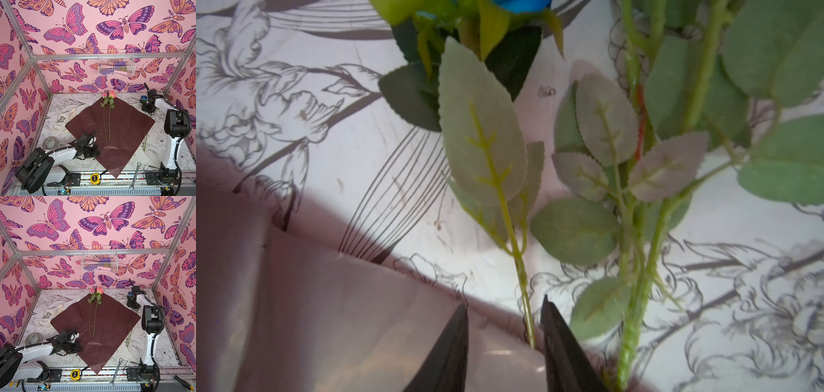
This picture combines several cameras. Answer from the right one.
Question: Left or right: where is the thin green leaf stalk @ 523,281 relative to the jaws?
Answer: right

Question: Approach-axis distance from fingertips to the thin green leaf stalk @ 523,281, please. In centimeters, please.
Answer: 2.0

